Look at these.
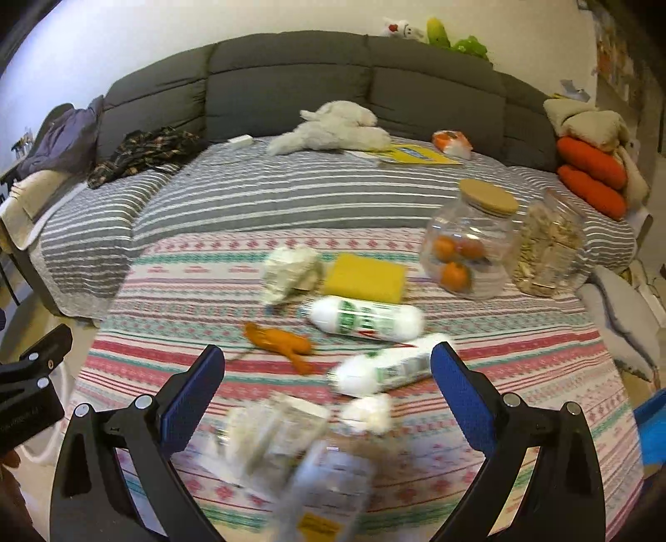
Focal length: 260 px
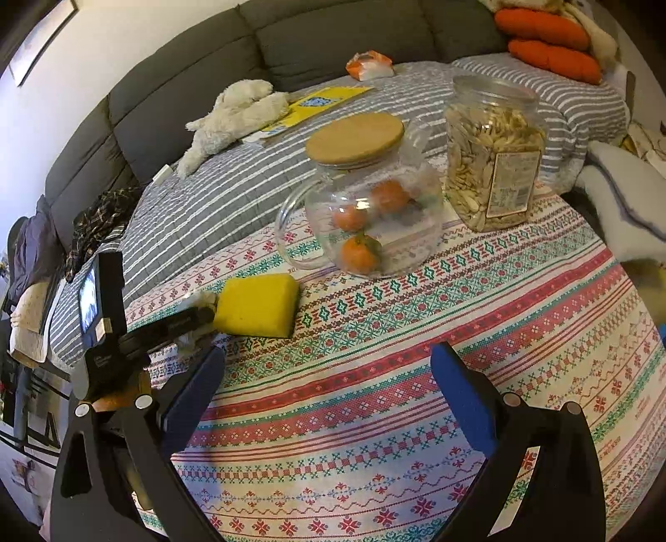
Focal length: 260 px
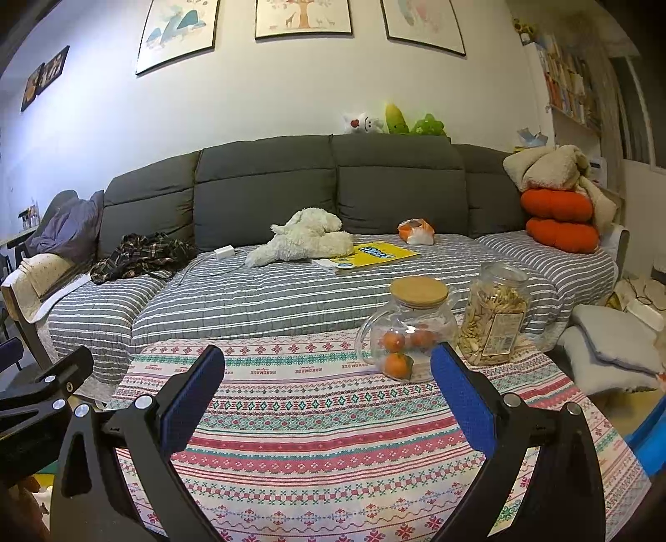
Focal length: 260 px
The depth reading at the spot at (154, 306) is 49.9 centimeters.
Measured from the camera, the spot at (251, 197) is 91.0 centimeters away.
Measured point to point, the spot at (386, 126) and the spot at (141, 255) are 116.5 centimeters apart.
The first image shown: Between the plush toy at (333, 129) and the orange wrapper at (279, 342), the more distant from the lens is the plush toy.
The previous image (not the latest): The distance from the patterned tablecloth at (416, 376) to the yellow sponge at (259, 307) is 15.6 centimeters.
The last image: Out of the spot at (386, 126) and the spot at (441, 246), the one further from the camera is the spot at (386, 126).
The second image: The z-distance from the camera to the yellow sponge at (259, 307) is 24.0 centimeters.
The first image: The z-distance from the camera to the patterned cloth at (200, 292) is 29.8 centimeters.
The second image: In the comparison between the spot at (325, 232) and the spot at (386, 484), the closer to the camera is the spot at (386, 484).
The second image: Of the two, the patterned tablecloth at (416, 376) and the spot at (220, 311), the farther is the spot at (220, 311).
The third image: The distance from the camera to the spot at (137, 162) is 97.6 centimeters.
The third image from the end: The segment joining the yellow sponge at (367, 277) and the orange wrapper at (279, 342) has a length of 11.6 centimeters.
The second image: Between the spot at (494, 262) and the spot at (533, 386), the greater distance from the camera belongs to the spot at (494, 262).
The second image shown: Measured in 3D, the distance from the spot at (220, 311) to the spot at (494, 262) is 28.6 centimeters.
